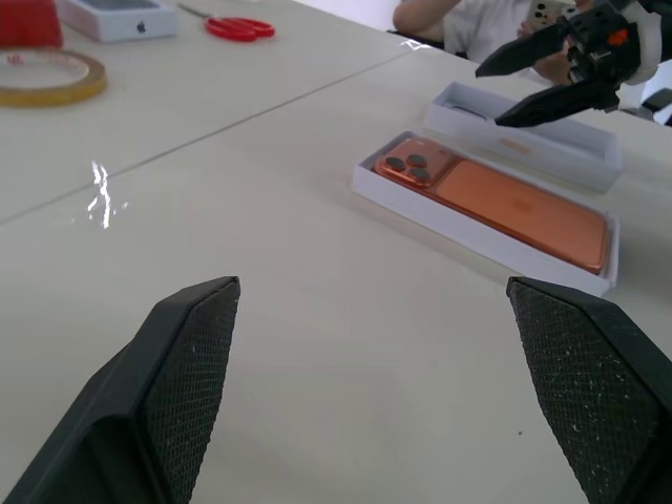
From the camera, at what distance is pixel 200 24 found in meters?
0.532

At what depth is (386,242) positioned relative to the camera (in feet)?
0.855

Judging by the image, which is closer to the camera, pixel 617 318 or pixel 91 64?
pixel 617 318

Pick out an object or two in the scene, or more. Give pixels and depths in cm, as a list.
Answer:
- small white box [117, 16]: 41.8 cm

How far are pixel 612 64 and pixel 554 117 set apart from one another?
50 millimetres

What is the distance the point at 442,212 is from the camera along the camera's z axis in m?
0.269

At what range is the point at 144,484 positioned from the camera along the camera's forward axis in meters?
0.061

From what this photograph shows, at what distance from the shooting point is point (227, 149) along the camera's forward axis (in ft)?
1.009

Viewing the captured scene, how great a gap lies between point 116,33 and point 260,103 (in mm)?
190

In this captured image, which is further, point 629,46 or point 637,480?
point 629,46

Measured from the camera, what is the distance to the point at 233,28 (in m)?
0.521

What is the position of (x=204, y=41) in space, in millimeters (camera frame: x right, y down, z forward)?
(-157, -255, 487)

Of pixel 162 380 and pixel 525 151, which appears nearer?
pixel 162 380

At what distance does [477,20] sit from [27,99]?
1058 mm

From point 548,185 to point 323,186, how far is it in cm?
21.0

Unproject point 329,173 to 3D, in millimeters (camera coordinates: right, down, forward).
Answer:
(-5, -61, 310)

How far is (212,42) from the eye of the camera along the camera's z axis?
1.605 feet

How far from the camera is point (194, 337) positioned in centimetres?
7.4
